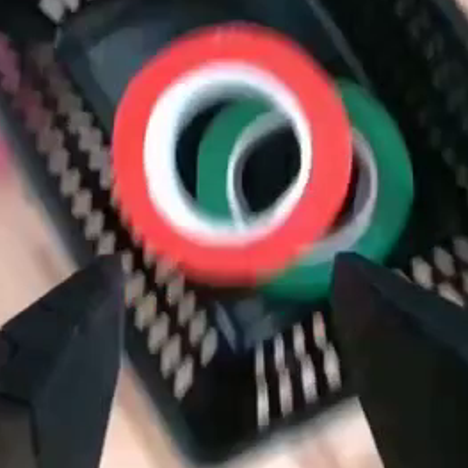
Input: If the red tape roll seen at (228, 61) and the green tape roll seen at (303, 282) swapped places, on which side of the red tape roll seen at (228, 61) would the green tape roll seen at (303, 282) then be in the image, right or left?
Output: Left.
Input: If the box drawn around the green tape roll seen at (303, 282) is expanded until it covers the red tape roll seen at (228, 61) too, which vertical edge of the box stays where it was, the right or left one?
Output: Right.
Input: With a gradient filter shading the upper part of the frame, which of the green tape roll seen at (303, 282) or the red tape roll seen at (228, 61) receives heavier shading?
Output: The red tape roll.
